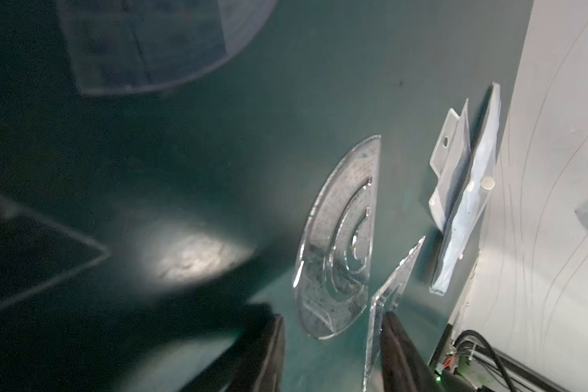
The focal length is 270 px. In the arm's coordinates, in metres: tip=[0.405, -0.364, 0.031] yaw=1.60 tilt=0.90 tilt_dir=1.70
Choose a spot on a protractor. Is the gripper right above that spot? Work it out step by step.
Protractor: pixel (338, 247)
Going straight down, the gripper lands at: (299, 308)
Offset right in the picture ≈ 0.024 m
Offset up in the picture ≈ 0.013 m
Picture right, in the arm's axes = (cos(yaw), sin(yaw)) = (cos(1.60), sin(1.60)) = (-0.029, 1.000)
Picture up, in the arm's axes = (-sin(yaw), cos(yaw)) = (-1.000, -0.029)
Move = offset right × picture right + offset up × picture up = 0.024 × (-0.029, 1.000) + 0.013 × (-1.000, -0.029) = (-0.014, 0.024) m
Target = tip + move = (0.405, -0.364) + (-0.014, 0.024) = (0.391, -0.340) m
Length of the move = √((-0.014)² + 0.024²) = 0.028 m
Lined up (within 0.02 m)? 0.028 ≥ 0.02, so no
